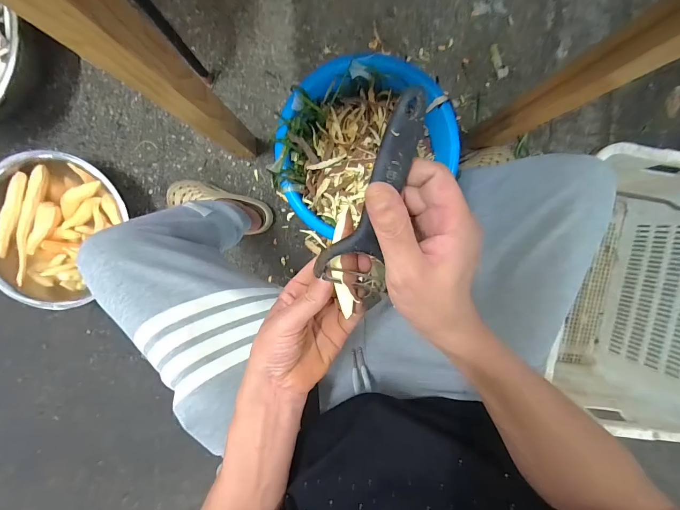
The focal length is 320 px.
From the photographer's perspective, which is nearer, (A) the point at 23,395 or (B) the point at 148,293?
(B) the point at 148,293

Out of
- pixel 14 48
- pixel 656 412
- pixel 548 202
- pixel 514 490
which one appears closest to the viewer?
pixel 514 490

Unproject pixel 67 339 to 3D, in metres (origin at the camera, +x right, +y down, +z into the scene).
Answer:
(-0.808, 0.251, 0.939)

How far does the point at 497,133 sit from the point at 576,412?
685 millimetres

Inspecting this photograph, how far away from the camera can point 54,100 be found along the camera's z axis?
87.9cm

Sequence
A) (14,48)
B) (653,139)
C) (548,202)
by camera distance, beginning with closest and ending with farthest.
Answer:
(548,202) → (14,48) → (653,139)

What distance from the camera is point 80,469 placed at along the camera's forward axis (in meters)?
0.997

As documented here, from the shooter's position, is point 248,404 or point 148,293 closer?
point 248,404

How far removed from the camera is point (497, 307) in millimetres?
412

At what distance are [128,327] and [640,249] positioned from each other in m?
1.228

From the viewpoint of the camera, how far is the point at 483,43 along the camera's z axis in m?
0.882

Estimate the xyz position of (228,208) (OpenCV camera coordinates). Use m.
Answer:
(-0.260, -0.109, 0.735)

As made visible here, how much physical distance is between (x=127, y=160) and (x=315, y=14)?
663 mm

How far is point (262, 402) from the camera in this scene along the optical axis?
0.939 ft

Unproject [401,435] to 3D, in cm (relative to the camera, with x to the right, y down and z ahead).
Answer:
(6.2, 18.4, 32.2)

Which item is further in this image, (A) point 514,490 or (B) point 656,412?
(B) point 656,412

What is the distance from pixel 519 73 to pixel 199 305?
3.327 feet

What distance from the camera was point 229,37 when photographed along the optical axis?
2.859ft

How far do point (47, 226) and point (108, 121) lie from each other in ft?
1.070

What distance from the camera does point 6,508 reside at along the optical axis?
38.74 inches

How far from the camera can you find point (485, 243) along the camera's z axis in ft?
1.419

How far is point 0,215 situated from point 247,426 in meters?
0.972

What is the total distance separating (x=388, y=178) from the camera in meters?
0.204
